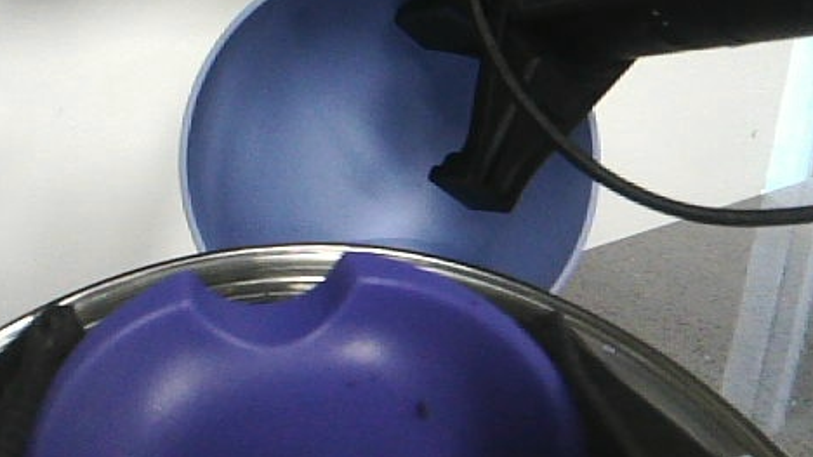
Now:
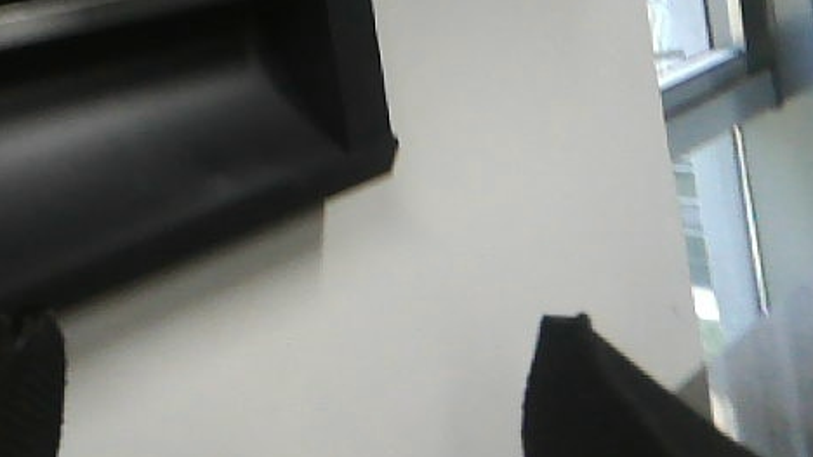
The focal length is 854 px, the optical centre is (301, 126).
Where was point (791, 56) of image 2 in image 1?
out of view
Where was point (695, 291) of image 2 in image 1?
[780, 131]
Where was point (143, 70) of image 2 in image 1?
out of view
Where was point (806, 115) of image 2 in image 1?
out of view
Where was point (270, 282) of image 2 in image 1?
out of view
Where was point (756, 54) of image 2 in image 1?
out of view
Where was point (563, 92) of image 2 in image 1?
out of view
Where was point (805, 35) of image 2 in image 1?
out of view
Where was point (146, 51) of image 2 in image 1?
out of view
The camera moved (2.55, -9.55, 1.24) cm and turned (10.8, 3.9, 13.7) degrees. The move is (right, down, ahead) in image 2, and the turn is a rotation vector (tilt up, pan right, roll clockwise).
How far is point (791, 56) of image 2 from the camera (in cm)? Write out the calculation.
In image 1: out of view, so can't triangulate
Depth by eye ≈ 147.8 cm
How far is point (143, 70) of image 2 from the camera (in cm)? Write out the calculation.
In image 1: out of view, so can't triangulate
Depth by eye ≈ 44.0 cm
